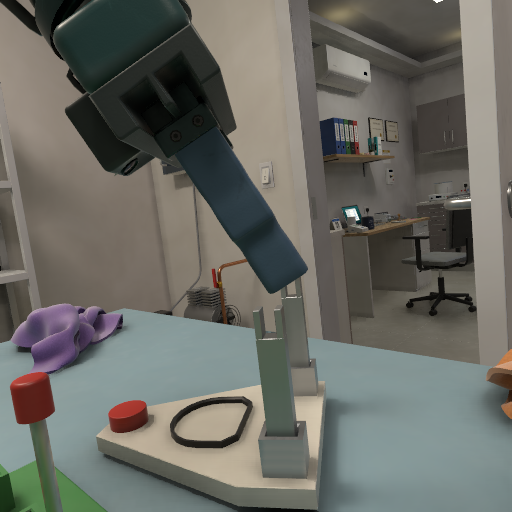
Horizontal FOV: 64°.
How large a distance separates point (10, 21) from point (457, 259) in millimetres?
3358

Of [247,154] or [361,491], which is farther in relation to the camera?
[247,154]

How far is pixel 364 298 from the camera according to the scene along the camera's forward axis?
11.589 ft

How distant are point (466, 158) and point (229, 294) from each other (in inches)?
168.92

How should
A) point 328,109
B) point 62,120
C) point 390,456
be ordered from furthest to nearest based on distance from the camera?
1. point 328,109
2. point 62,120
3. point 390,456

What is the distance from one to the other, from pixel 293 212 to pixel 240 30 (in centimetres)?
89.3

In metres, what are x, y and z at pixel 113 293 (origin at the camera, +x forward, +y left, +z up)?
(2.379, 0.833, -0.219)

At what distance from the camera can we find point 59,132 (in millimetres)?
2164

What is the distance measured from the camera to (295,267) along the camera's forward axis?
0.178 m

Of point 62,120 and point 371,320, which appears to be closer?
point 62,120

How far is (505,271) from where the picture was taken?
0.531 metres

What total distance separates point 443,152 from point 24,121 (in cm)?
493.9

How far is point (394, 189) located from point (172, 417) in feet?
17.123

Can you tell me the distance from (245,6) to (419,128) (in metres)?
3.968

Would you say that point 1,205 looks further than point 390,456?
Yes

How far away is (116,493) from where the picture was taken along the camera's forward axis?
0.950 ft

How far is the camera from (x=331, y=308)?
1.912m

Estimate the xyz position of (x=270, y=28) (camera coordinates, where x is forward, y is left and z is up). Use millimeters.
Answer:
(1793, -64, 1003)

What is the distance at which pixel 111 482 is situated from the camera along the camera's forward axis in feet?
0.993

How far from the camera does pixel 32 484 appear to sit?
11.75 inches

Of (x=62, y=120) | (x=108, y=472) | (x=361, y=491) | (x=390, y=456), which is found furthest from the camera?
(x=62, y=120)

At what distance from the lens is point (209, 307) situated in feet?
6.476

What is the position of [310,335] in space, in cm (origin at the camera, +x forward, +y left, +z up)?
(190.7, -25.5, -37.3)
